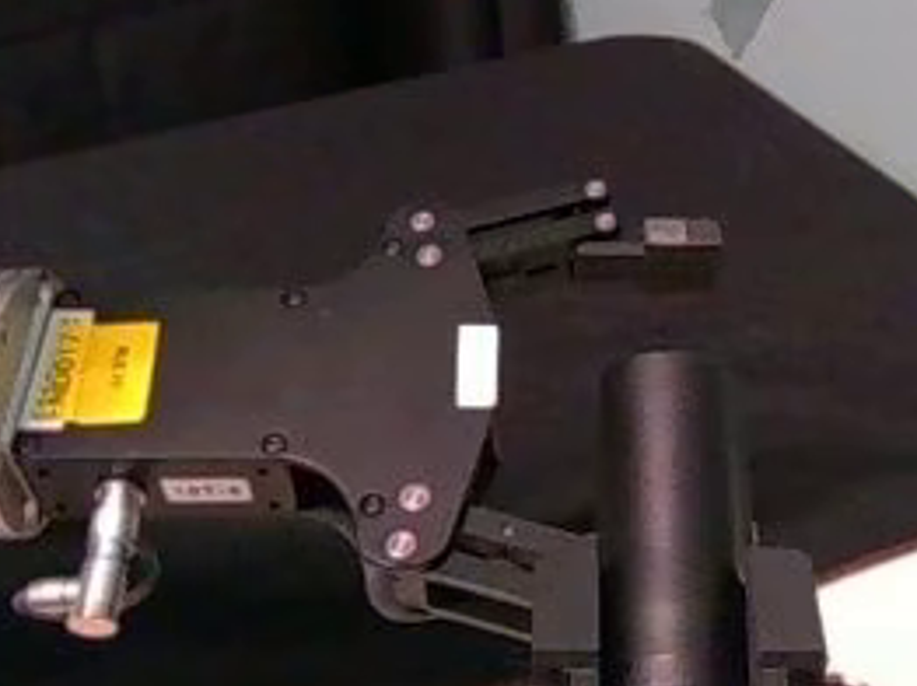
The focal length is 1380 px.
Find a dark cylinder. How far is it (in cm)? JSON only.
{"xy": [673, 488], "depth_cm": 16.5}
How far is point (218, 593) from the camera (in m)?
0.409
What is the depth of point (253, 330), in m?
0.288
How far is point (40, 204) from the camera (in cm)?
65.1
